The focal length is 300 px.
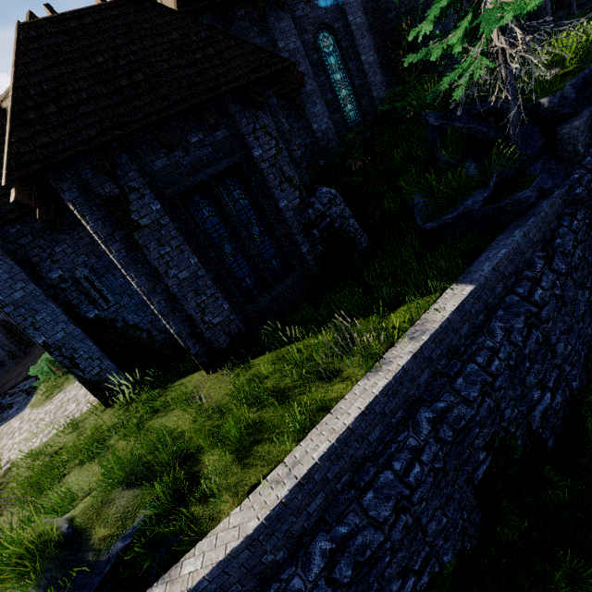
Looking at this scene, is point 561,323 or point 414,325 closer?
point 414,325

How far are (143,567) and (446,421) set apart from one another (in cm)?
549

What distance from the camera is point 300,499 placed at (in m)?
4.60

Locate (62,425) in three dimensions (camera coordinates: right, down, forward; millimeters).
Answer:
(-7755, 4284, 9828)

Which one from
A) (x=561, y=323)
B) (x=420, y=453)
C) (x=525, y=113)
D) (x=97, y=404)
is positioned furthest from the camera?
(x=97, y=404)

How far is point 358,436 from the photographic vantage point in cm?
509

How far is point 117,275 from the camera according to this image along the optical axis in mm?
9477

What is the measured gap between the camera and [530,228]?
24.0 ft

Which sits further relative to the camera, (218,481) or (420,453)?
(420,453)

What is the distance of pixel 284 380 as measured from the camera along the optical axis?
6605mm

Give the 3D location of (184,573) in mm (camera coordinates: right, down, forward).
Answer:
(-1567, 3907, 4160)

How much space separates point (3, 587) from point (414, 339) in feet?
25.2

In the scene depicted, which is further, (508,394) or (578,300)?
(578,300)

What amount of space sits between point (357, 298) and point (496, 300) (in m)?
3.16

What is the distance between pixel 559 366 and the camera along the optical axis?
7.25 meters

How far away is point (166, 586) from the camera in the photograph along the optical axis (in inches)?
162

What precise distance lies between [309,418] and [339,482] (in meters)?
1.13

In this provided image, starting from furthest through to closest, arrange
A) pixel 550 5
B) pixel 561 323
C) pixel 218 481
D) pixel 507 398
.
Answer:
pixel 550 5, pixel 561 323, pixel 507 398, pixel 218 481

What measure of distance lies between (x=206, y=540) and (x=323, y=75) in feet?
50.0

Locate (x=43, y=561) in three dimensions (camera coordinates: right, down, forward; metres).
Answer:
(-3.79, 4.00, 4.45)

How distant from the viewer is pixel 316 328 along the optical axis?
7766 millimetres

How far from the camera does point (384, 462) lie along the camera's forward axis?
5238 mm

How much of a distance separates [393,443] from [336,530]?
5.56 ft
